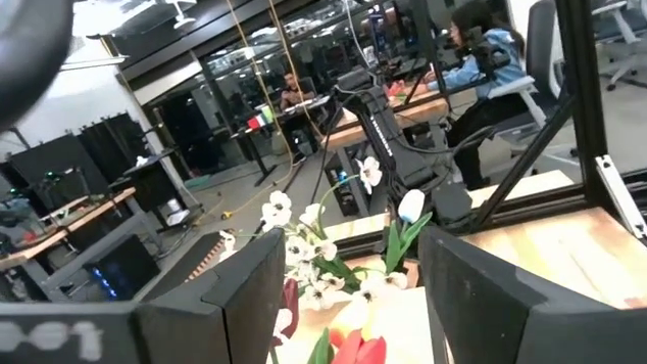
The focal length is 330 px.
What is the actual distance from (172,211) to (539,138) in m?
4.543

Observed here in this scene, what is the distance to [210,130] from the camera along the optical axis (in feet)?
17.420

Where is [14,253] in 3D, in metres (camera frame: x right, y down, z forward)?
(-2.557, 0.587, 2.714)

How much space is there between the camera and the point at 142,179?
403.5cm

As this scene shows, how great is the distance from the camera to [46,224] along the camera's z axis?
3.021 m

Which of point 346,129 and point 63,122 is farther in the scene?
point 63,122

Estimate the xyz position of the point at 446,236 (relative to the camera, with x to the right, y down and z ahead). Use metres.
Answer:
(0.036, 0.016, 0.095)

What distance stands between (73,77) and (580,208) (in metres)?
5.831

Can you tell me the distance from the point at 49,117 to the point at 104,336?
554.9 centimetres

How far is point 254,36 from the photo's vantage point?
4.656 m

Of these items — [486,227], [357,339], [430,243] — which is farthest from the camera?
[486,227]

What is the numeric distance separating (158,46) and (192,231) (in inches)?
117.19

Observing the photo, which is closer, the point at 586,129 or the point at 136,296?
the point at 586,129

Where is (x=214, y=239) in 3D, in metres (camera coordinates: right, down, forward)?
(-1.150, 0.610, 3.493)

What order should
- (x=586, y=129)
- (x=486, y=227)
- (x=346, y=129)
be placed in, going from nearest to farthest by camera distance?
(x=586, y=129)
(x=486, y=227)
(x=346, y=129)

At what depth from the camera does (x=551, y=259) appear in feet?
1.893

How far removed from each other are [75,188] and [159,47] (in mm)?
2676

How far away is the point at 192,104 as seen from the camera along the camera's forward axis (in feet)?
17.147

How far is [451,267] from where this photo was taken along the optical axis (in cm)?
8.3

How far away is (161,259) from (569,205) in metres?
3.788

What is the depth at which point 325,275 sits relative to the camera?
438 mm

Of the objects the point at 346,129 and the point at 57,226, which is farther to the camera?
the point at 57,226

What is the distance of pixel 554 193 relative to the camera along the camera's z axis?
70.6 cm
